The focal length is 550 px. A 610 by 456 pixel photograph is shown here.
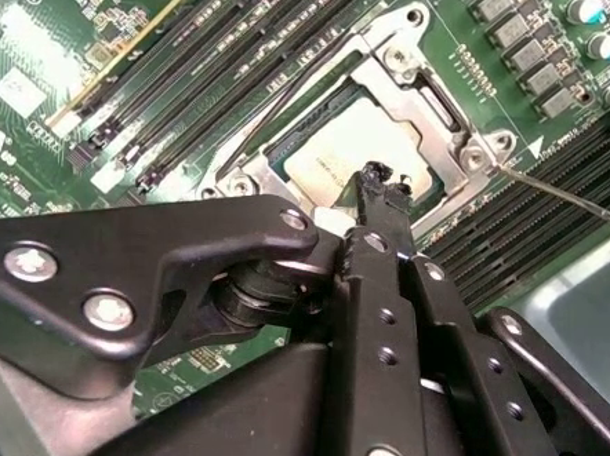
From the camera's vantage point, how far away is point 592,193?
0.201 metres

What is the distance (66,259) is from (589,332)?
0.186 m

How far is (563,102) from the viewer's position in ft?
0.604

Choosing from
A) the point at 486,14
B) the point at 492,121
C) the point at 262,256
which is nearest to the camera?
the point at 262,256

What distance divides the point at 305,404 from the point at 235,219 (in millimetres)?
42

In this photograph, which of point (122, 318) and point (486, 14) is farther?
point (486, 14)

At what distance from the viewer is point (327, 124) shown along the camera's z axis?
185 mm

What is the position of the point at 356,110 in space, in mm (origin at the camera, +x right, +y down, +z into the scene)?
(18, -39, 184)

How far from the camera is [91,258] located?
0.263 ft

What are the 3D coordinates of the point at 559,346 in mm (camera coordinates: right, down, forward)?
(96, 45, 201)

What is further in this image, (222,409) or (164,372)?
(164,372)

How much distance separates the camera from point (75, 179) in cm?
19.9

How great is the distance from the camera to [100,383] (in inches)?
2.76

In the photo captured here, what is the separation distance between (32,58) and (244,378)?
15.0 centimetres

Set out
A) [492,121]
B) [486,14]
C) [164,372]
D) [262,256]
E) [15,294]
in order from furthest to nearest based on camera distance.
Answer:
[164,372] → [492,121] → [486,14] → [262,256] → [15,294]

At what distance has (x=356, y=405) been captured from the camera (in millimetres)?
72

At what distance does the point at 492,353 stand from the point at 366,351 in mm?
28

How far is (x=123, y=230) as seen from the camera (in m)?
0.089

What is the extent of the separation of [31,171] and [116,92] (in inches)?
1.75

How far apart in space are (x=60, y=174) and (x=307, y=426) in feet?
0.516

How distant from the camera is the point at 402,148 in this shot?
7.45 inches

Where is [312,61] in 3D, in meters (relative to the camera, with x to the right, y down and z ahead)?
(0.003, -0.055, 0.182)

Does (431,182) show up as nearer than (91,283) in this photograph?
No
